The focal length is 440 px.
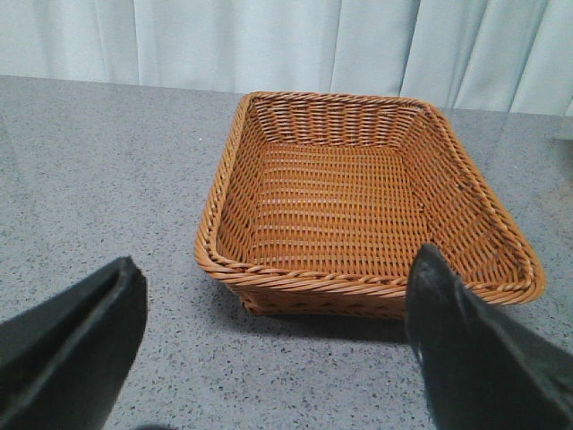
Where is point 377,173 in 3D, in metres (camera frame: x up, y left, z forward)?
(0.025, -0.105, 0.511)

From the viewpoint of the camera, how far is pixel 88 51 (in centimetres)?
69.6

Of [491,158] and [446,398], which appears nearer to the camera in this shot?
[446,398]

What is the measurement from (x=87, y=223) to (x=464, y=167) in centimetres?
36.2

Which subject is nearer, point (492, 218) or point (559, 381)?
point (559, 381)

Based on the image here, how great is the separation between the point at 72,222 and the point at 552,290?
1.436 feet

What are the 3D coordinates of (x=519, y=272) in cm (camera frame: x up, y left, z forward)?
(-5.4, -16.2, 30.8)

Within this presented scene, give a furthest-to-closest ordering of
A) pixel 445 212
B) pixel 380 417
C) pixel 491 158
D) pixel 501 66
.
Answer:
1. pixel 501 66
2. pixel 491 158
3. pixel 445 212
4. pixel 380 417

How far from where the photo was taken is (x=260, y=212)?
429 mm

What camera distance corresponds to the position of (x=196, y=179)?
0.49m

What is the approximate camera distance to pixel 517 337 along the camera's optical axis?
0.07 m

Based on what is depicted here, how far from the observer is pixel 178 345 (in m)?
0.31

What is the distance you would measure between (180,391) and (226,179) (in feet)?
0.55

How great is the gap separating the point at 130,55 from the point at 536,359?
0.73 metres

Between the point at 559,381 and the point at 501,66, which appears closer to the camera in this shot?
the point at 559,381

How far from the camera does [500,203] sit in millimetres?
372

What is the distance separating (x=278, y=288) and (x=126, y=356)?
18.5cm

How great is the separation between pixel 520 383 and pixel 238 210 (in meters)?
0.33

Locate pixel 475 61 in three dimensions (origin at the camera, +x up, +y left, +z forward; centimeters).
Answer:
(21.0, -29.6, 69.5)

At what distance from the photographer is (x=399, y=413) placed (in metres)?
0.28

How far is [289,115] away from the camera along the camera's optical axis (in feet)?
1.81

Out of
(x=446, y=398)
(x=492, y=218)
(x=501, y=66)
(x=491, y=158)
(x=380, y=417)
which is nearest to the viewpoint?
(x=446, y=398)

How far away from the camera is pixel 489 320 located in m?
0.08
